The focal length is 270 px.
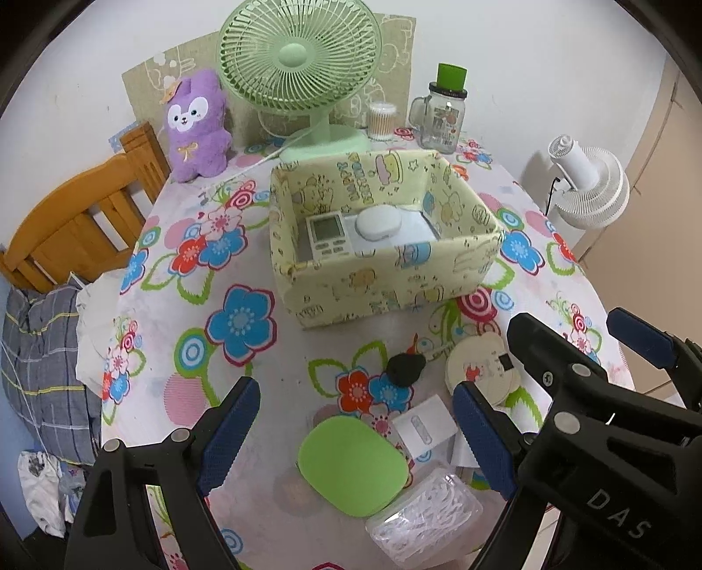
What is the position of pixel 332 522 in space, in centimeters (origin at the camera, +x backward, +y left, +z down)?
(-17.6, 1.8, 18.6)

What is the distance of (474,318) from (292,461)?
0.23 m

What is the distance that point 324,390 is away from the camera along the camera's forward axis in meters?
0.24

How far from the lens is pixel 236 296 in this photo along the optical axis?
287 mm

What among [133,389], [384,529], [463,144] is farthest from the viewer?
[463,144]

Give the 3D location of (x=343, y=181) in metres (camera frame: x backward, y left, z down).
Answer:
(-0.285, 0.013, -0.144)

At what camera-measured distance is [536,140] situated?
0.56m

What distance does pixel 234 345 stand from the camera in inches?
10.15

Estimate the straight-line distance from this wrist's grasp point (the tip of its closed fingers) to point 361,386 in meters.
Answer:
0.12

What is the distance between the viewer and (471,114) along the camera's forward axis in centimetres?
50.5

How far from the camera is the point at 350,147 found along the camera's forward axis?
424mm

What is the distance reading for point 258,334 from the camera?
0.867 feet

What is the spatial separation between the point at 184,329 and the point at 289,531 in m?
0.24

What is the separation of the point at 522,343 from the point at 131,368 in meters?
0.37

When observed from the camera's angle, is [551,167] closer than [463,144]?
No

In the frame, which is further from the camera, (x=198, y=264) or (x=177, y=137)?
(x=177, y=137)

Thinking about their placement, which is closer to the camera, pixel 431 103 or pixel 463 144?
pixel 431 103

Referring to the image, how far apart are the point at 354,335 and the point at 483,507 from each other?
0.707ft

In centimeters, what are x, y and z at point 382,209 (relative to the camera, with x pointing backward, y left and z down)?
(-31.7, -3.5, -12.1)

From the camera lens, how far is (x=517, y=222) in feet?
1.17

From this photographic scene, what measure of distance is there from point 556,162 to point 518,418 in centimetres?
68.0

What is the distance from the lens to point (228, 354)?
0.829 ft

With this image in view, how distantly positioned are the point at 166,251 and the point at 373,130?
44.3 centimetres

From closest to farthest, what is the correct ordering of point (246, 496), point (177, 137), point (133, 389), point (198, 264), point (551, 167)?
point (246, 496)
point (133, 389)
point (198, 264)
point (177, 137)
point (551, 167)

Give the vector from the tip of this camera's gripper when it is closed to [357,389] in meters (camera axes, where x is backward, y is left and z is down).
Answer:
(-0.107, -0.003, 0.041)

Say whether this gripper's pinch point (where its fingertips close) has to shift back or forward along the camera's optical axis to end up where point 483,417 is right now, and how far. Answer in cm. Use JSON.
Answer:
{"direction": "back", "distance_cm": 5.1}

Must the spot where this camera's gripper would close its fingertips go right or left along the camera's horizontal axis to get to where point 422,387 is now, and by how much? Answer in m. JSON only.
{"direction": "right", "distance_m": 0.064}
